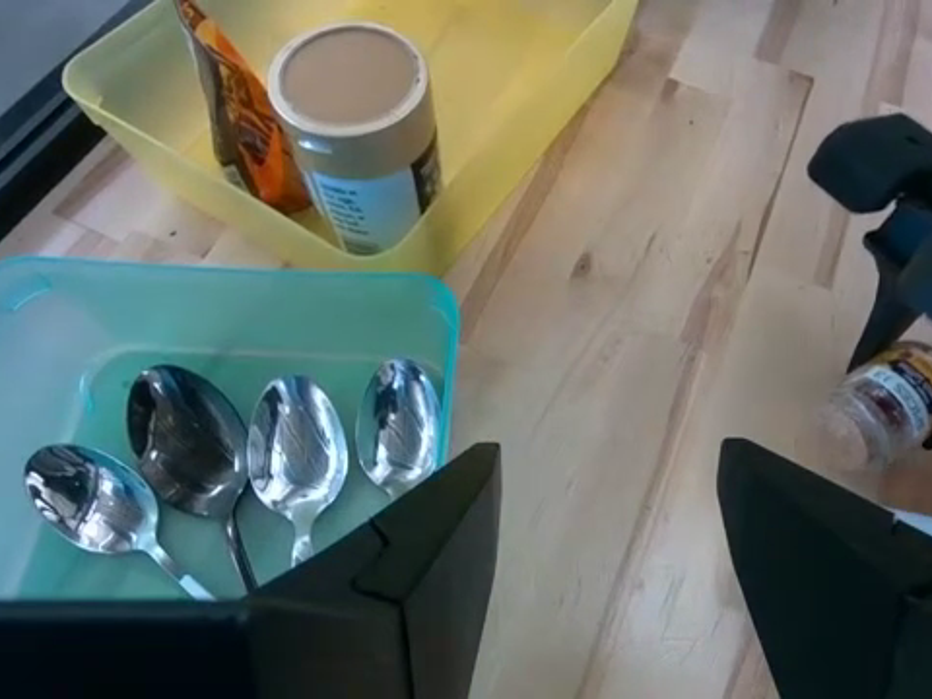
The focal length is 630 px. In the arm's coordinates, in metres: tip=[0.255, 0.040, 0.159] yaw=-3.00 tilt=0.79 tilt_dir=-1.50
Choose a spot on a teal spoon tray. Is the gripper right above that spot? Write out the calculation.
Teal spoon tray: at (6, 350)
Where the gripper would land: (554, 574)
Offset right in the image ≈ -0.225 m
Offset up in the image ≈ 0.080 m
Image right, in the arm's axes = (cos(yaw), sin(yaw)) = (cos(-3.00), sin(-3.00)) = (-0.990, -0.141)
Image up, in the arm's axes = (-sin(yaw), cos(yaw)) = (0.141, -0.990)
Move = offset right × image right + offset up × image up = -0.225 × (-0.990, -0.141) + 0.080 × (0.141, -0.990) = (0.234, -0.047) m
Target = tip + move = (0.255, 0.040) + (0.234, -0.047) = (0.489, -0.007) m
Length of the move = √(0.234² + (-0.047)²) = 0.239 m
Lined up (within 0.02 m)? 0.239 ≥ 0.02, so no
